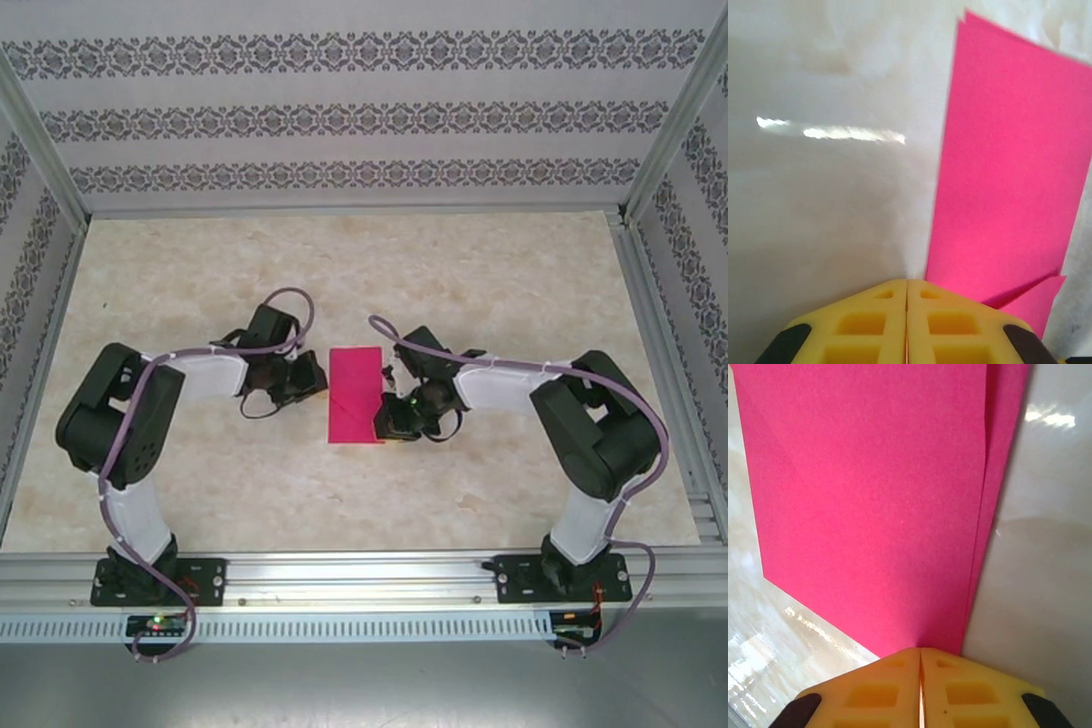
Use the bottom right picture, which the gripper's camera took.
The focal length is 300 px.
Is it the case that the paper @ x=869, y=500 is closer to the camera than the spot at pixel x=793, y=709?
Nope

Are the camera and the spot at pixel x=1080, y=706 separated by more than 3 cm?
Yep

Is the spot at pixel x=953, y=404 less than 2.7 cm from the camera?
Nope

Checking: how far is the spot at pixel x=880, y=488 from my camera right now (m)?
Approx. 0.077 m

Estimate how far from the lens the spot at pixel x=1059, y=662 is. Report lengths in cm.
Approx. 6.4 cm

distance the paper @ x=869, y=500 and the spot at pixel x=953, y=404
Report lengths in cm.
Approx. 3.3 cm

